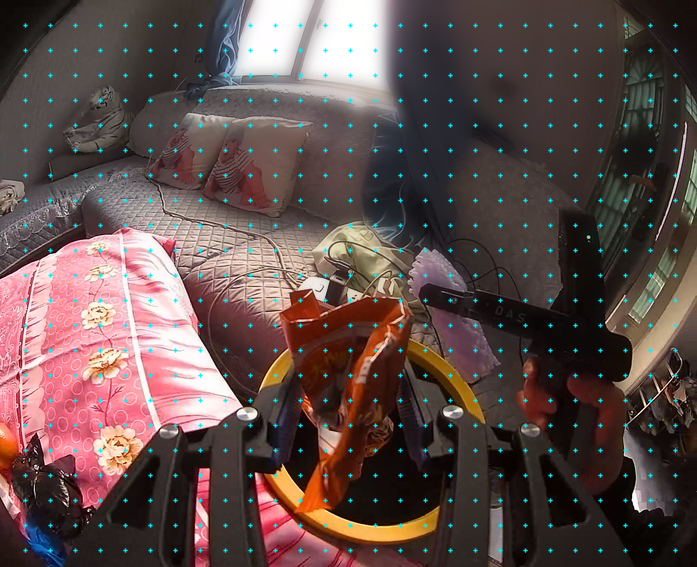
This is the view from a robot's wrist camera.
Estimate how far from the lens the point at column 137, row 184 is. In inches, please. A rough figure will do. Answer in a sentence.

Its depth is about 34 inches.

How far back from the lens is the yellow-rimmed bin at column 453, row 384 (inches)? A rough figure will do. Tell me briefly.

13 inches, roughly.

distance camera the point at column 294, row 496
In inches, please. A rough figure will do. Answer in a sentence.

It's 7 inches away.

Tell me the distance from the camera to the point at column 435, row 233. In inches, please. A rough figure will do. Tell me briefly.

28 inches.

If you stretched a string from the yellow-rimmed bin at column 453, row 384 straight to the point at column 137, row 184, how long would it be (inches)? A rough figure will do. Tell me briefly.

54 inches or so.

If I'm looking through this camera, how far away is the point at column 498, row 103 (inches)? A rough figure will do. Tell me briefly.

Looks like 31 inches.

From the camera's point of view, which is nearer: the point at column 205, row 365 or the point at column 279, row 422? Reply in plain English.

The point at column 279, row 422, by the look of it.

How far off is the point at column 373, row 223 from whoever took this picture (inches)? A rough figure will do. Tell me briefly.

About 30 inches.

